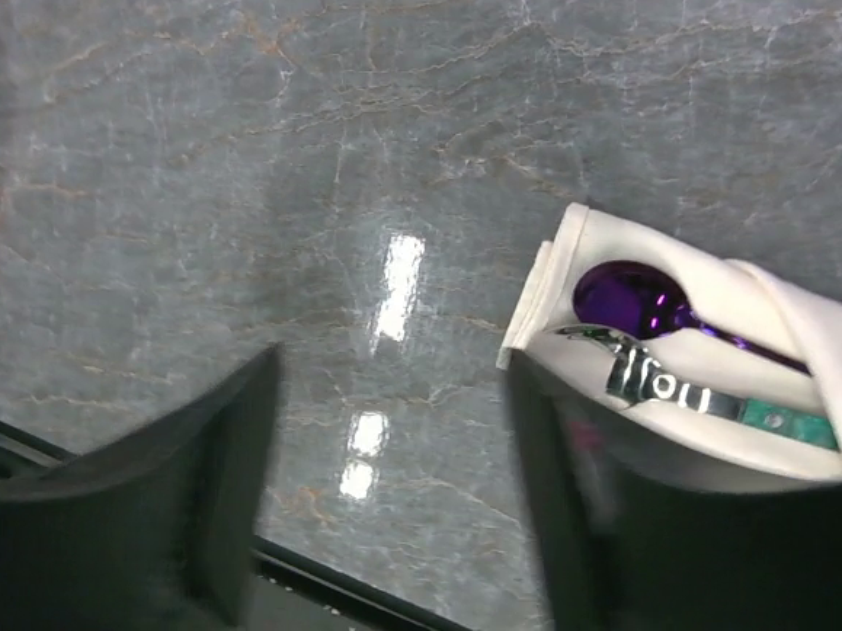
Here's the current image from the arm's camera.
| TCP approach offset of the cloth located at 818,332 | 5.7 centimetres |
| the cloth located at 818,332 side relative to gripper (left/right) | right |
